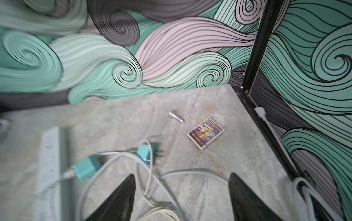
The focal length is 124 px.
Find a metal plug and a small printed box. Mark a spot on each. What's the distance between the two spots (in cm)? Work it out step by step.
Metal plug: pixel (176, 116), depth ≈ 40.6 cm
Small printed box: pixel (205, 133), depth ≈ 35.5 cm
Offset in the image plane ≈ 9.3 cm
Depth offset = 40.6 − 35.5 = 5.1 cm
Straight-line distance = √(offset in the image plane² + depth offset²) = √(9.3² + 5.1²) = 10.6 cm
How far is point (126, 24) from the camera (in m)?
0.387
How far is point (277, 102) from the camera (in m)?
0.357
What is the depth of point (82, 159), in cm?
33.0
